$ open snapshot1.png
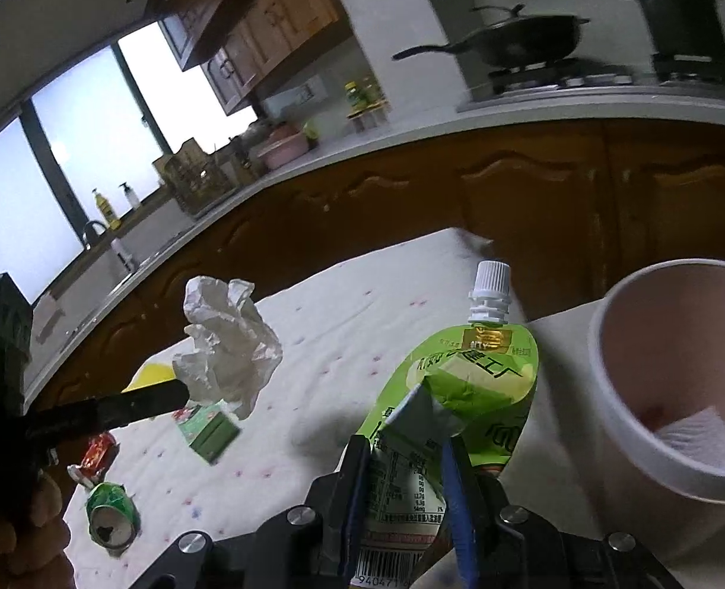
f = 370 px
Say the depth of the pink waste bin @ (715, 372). 22.1 cm
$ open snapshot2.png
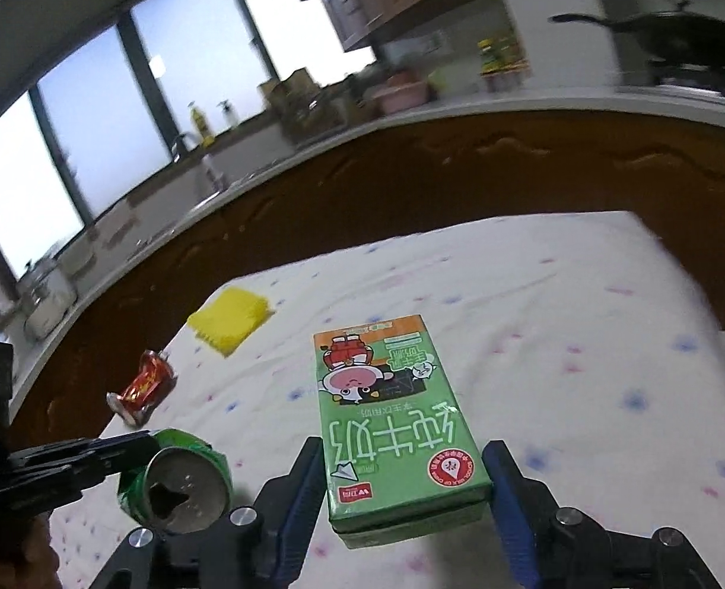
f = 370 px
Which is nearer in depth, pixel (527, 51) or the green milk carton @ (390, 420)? the green milk carton @ (390, 420)
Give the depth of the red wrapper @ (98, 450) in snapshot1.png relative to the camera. 41.2 cm
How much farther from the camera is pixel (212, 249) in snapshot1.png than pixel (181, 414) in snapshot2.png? 110.6 cm
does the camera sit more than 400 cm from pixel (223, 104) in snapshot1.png no
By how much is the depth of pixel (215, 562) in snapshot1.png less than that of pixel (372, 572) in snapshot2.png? 8.8 cm
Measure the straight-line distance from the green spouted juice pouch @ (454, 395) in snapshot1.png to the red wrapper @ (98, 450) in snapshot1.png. 56.3 cm
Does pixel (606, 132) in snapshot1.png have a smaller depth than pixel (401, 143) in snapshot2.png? yes
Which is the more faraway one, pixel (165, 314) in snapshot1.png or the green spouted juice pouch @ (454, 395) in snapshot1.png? pixel (165, 314) in snapshot1.png
